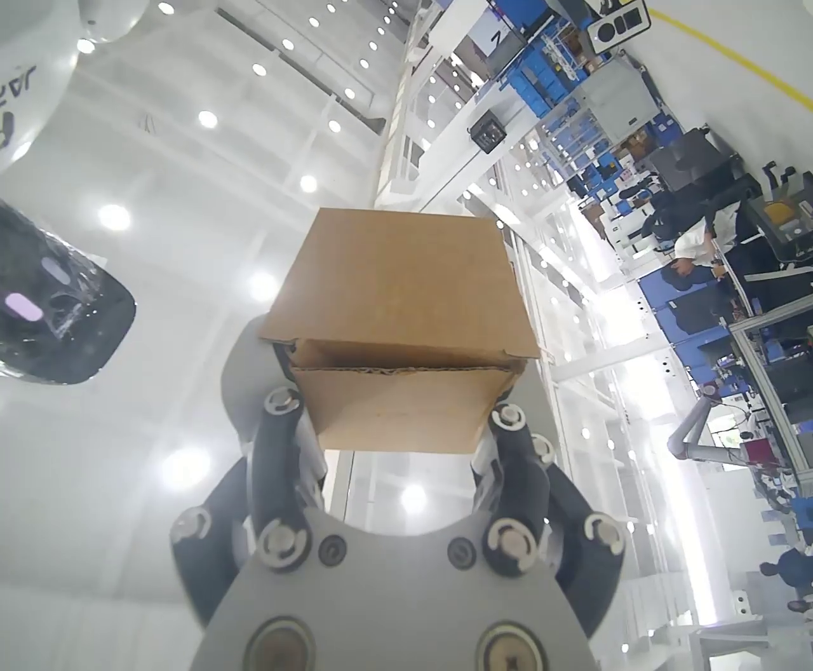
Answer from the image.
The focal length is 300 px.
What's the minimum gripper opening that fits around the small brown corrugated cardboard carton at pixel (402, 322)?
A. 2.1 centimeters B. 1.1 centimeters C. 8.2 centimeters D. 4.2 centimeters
C

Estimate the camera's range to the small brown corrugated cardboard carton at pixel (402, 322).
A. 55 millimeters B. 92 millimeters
B

